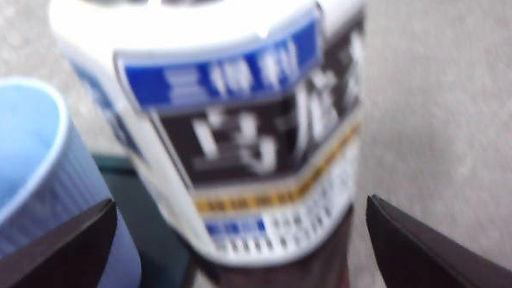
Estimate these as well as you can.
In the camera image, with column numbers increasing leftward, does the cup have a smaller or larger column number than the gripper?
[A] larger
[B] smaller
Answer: A
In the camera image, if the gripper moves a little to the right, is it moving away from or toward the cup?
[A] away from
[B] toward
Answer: A
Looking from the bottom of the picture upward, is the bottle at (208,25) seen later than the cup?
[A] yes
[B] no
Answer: A
